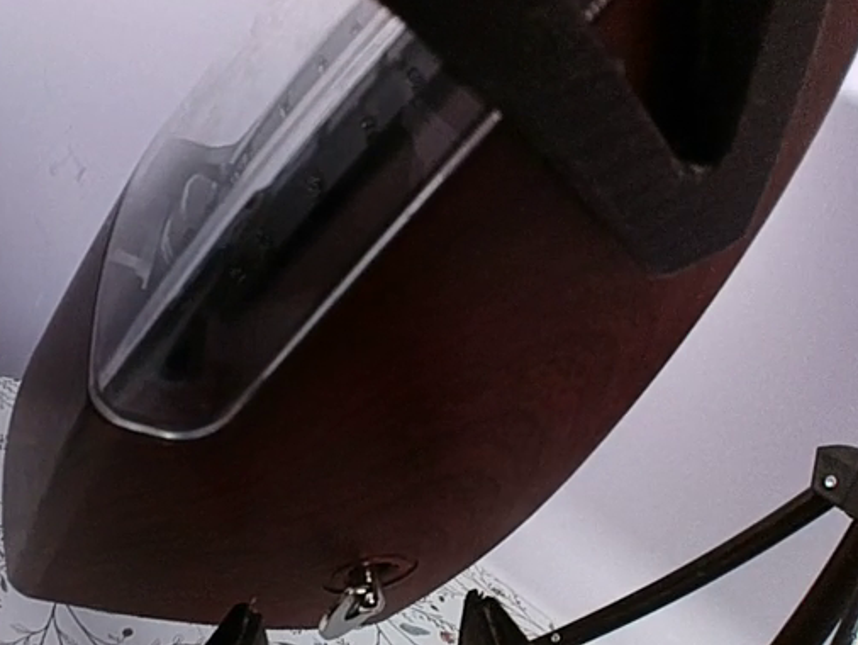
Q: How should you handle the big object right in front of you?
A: Grip its solid body gently, without pressing on the clear cover
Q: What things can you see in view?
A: A metronome, a shiny metal winding key, black jointed bars and a plant-patterned surface
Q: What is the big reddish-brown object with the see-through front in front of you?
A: It looks like a metronome.
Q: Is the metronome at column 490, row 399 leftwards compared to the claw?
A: nope
